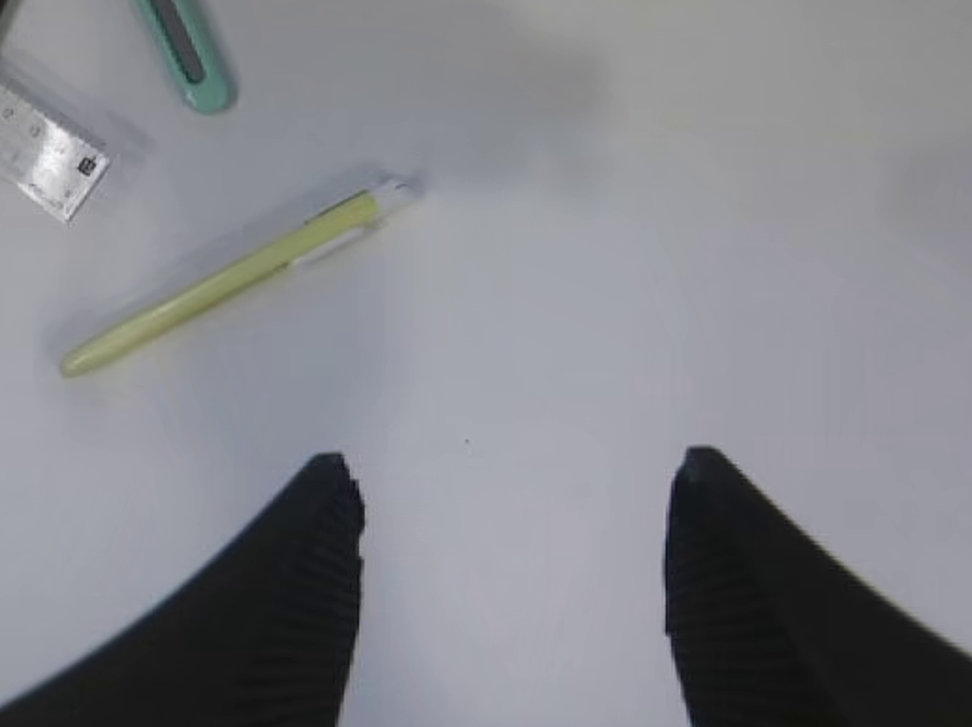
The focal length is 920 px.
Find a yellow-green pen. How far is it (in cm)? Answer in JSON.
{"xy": [335, 226], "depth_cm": 30.6}
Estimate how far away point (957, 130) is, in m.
0.333
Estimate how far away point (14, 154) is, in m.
0.305
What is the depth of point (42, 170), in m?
0.304
